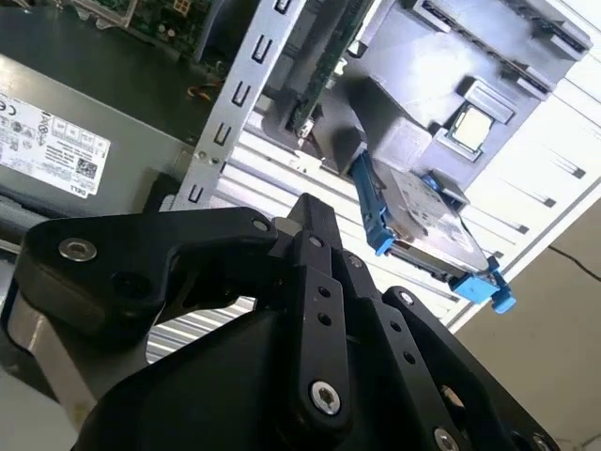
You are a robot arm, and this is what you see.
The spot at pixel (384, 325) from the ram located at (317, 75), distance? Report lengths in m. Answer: 0.225 m.
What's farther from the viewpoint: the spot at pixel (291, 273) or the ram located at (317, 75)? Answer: The ram located at (317, 75).
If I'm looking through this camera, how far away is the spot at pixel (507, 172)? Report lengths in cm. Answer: 38.6 cm.
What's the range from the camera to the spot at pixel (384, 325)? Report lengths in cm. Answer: 9.0 cm.
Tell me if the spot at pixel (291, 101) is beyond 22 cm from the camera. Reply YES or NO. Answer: YES.
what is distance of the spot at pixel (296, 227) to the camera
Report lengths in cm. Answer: 13.4 cm.
